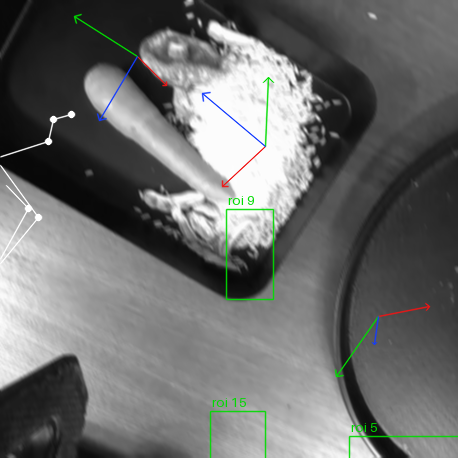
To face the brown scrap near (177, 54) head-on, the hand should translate 0.079 m left and 0.056 m up.
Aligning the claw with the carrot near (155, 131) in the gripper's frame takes 0.095 m left and 0.005 m up.
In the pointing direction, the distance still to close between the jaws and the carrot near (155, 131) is 0.226 m.
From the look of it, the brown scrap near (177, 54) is 0.291 m from the camera.
